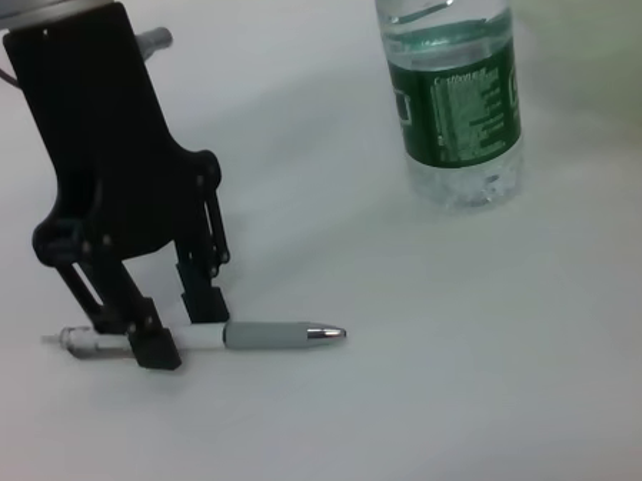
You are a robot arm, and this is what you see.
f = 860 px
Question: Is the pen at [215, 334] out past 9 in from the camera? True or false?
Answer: true

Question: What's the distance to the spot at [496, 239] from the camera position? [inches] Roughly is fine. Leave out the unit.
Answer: 16

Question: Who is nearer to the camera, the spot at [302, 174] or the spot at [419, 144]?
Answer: spot at [419, 144]

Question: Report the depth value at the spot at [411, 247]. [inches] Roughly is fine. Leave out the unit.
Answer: 17

